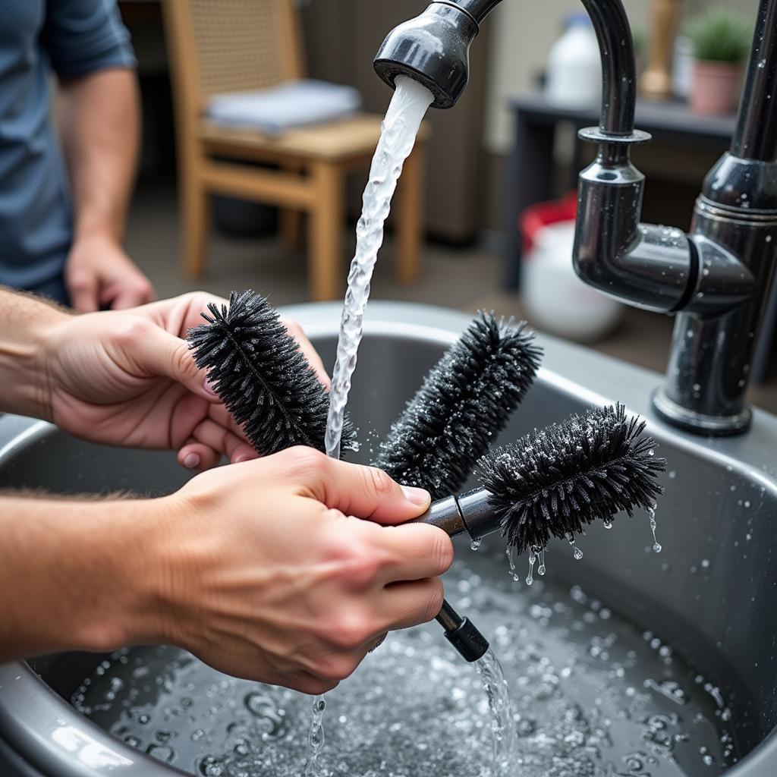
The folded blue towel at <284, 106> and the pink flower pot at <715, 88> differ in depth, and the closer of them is the pink flower pot.
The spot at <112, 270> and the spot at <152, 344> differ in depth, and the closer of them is the spot at <152, 344>.
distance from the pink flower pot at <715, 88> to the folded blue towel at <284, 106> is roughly 92 cm
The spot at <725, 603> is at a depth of 133 cm.
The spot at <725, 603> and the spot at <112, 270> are 87 cm apart.
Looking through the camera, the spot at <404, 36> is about 116 cm away.
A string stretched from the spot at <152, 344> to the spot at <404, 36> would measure 42 cm.
